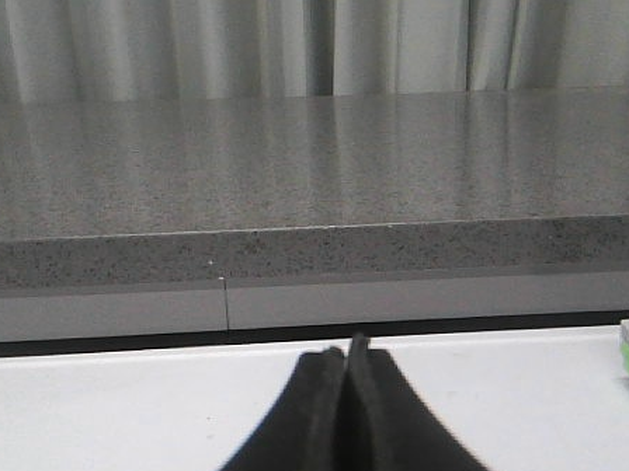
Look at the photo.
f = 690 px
1. I'd like the distance from the camera to pixel (452, 65).
Approximately 109.4 centimeters
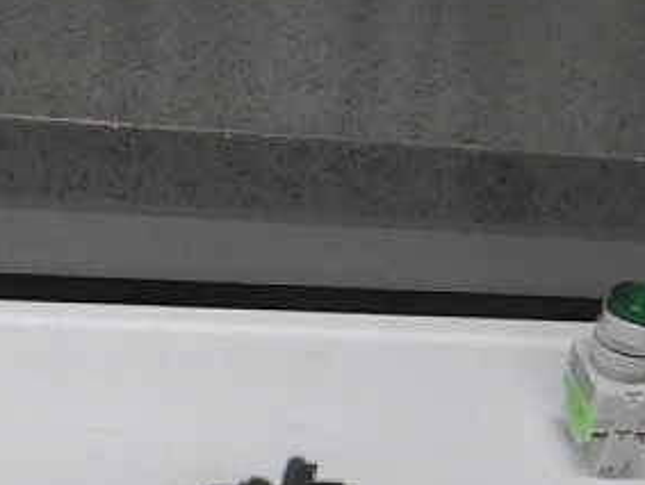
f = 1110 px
2. I'd like the distance from the camera to pixel (203, 258).
Approximately 53.3 centimeters
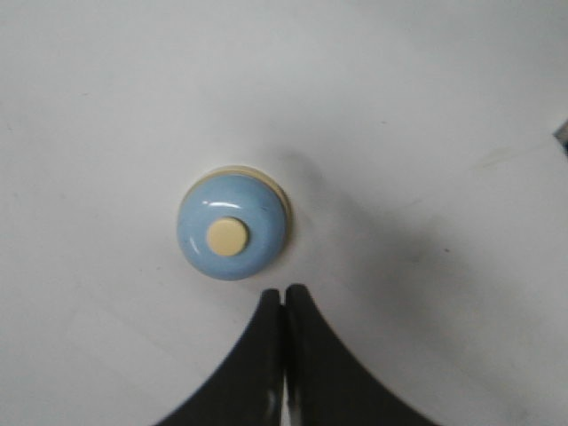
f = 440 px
3. I'd like the distance from the camera to pixel (185, 282).
Approximately 25.8 centimeters
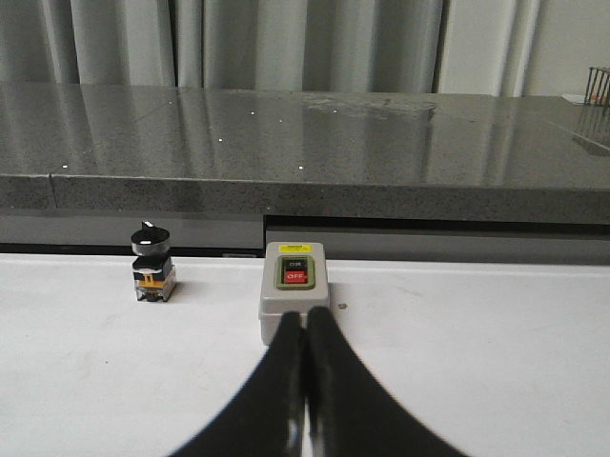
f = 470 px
4. I'd like the distance from the camera to pixel (40, 196).
Approximately 50.7 centimeters
